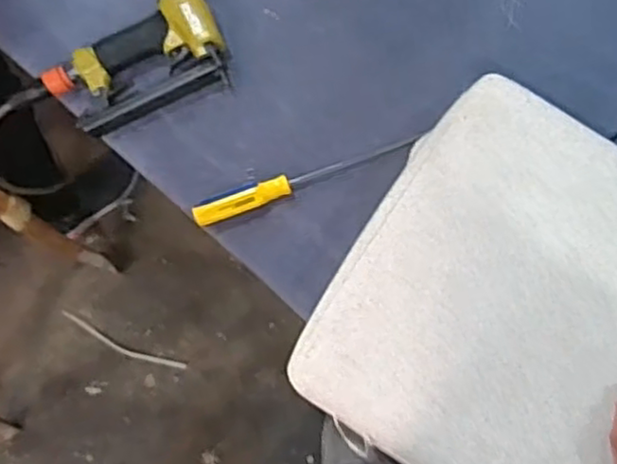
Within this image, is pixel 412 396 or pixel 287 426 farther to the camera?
pixel 287 426

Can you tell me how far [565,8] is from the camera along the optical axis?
0.869 m

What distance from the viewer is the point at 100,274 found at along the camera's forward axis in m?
1.796

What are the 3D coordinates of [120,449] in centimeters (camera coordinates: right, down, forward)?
(-42.5, 51.6, 163.5)

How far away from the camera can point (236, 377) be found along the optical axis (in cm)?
164.4

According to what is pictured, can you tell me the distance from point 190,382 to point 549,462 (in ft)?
4.006

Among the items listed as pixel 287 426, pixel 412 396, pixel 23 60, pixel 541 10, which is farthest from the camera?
pixel 287 426

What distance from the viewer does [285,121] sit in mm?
883

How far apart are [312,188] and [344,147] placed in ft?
0.259

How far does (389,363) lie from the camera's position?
68.2 centimetres

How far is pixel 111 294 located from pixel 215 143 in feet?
3.398

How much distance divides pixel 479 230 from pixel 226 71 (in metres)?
0.396

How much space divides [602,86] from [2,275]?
5.016ft

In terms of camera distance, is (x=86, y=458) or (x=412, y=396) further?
(x=86, y=458)

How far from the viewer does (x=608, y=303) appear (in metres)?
0.649

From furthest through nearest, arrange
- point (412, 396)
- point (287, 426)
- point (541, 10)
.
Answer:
point (287, 426) → point (541, 10) → point (412, 396)

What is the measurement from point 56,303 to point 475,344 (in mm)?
1372

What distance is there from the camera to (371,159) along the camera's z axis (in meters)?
0.834

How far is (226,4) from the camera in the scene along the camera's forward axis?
3.189ft

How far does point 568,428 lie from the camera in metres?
0.619

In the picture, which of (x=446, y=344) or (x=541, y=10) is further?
(x=541, y=10)

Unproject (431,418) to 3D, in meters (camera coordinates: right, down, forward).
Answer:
(0.127, 0.193, 0.660)

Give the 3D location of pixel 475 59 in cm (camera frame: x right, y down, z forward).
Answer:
(22.8, -23.0, 88.8)
